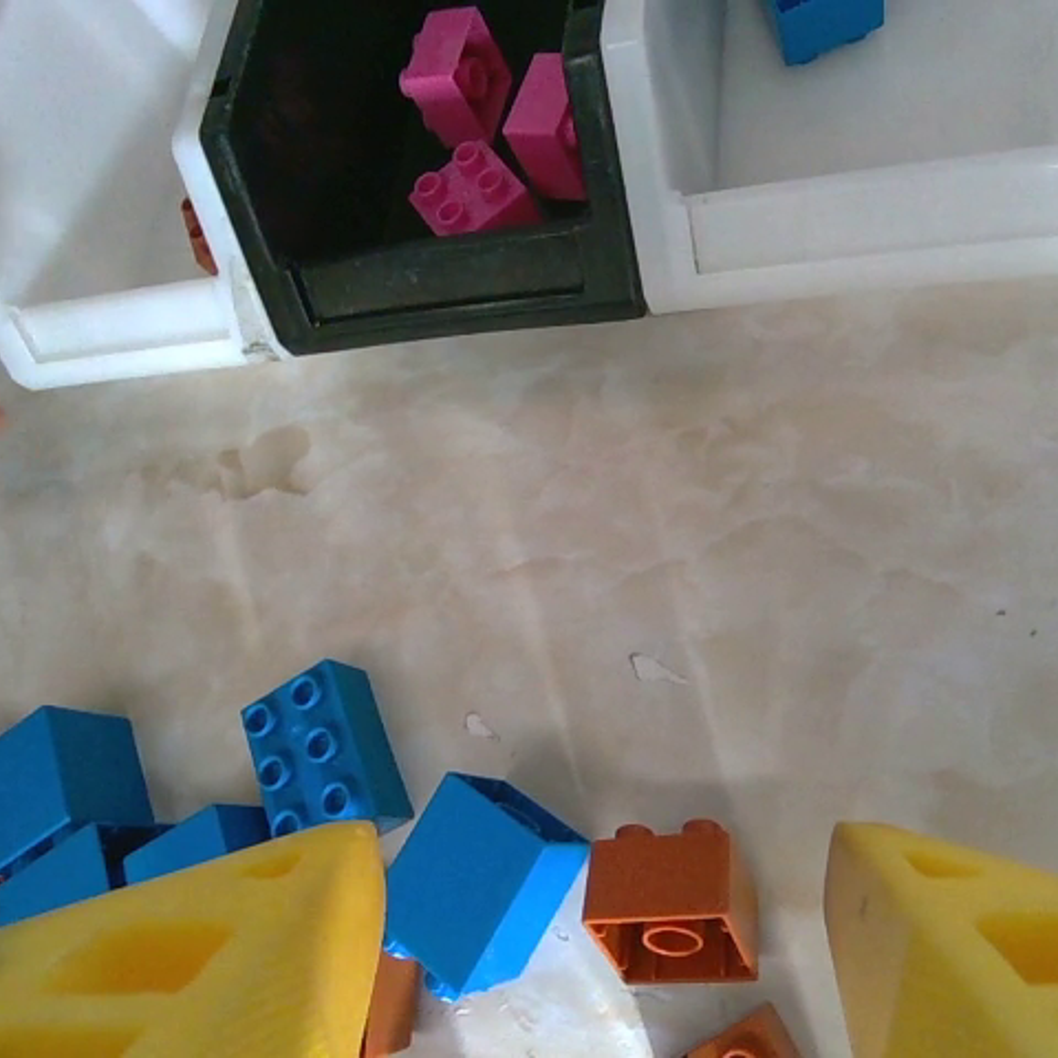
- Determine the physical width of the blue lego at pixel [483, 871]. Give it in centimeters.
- about 4.1 cm
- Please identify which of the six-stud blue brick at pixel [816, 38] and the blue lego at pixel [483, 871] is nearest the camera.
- the blue lego
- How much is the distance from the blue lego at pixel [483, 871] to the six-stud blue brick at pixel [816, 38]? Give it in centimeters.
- about 25.7 cm
